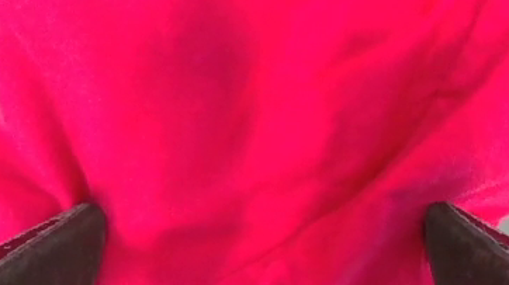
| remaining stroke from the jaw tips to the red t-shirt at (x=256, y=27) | 0.03 m |
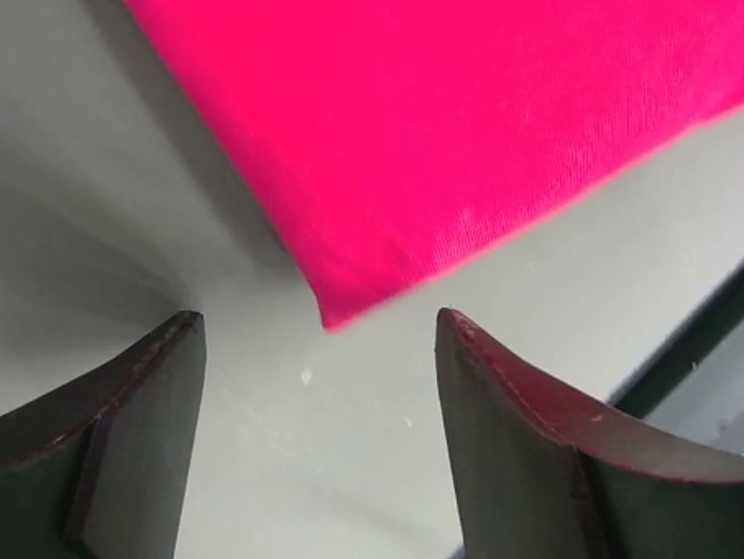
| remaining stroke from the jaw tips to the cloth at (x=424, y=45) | 0.02 m |
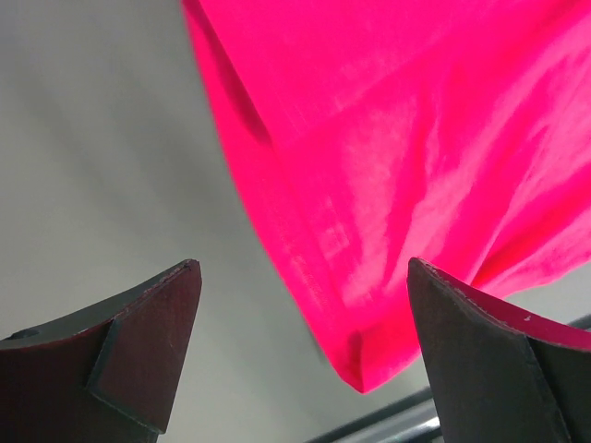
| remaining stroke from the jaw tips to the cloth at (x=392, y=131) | 0.11 m |
